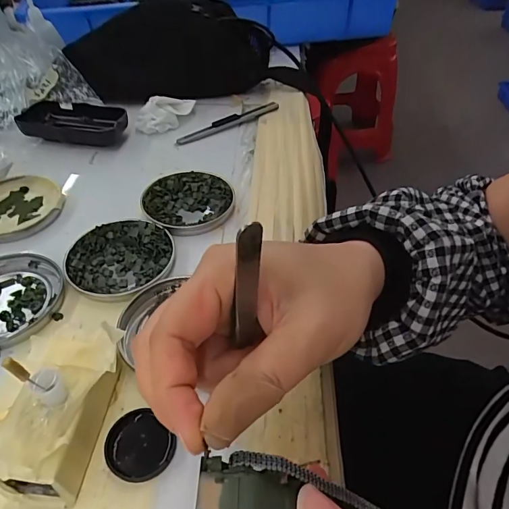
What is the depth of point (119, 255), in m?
0.309
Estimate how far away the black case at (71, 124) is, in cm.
44.0
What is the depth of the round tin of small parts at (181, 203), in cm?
36.2
